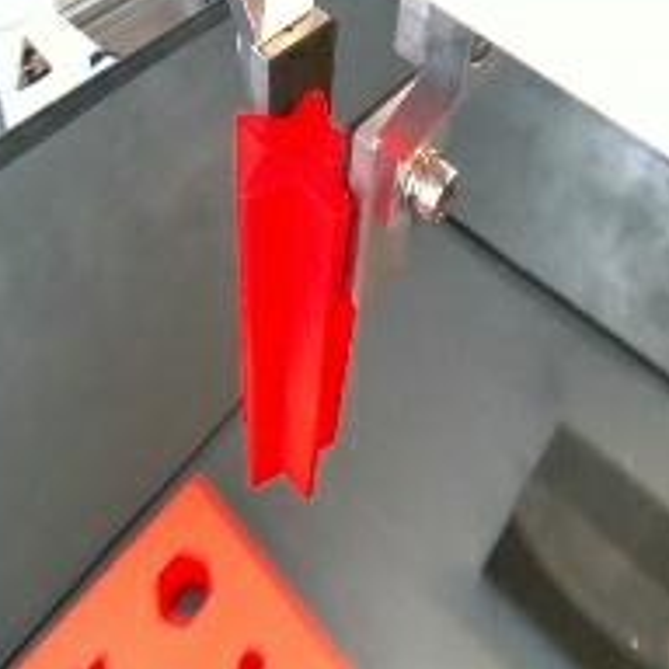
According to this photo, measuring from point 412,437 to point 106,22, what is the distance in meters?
0.715

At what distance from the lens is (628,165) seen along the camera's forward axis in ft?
1.697

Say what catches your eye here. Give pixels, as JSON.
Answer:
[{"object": "star peg", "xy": [294, 294]}]

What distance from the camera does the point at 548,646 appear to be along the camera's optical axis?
390mm

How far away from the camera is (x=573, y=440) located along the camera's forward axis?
432 millimetres

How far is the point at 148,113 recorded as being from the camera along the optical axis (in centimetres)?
41.0

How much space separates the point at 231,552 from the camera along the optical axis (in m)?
0.352

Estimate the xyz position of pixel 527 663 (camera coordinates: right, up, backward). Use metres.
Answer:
(0.133, -0.171, -0.384)

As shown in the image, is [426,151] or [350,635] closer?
[426,151]

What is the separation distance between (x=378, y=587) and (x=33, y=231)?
309 mm

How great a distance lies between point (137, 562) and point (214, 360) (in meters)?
0.141

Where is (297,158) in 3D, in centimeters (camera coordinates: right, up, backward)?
(-0.9, 3.1, -12.8)

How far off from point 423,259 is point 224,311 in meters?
0.217

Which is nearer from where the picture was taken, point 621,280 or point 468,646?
point 468,646

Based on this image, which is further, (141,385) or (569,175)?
(569,175)

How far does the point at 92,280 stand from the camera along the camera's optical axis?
1.259 ft

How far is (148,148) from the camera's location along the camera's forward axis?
1.344 feet

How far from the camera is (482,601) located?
1.318ft
